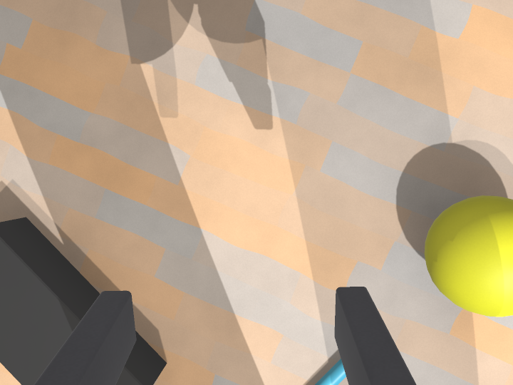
What's the straight-line gap from fingertip to pixel (x=3, y=103)? I need it in mm. Roughly is fine. -> 237
What's the straight-line gap from fingertip to the box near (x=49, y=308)? I need it in mm. Roughly is fine. -> 156
What's the straight-line gap from fingertip to pixel (x=226, y=89)? I need it in mm. Roughly is fine. -> 164
What's the straight-line gap from fingertip to the ball? I need it in mm. Roughly is fine. -> 129
What's the straight-line gap from fingertip to pixel (x=28, y=139)? I need it in mm. Roughly is fine. -> 215
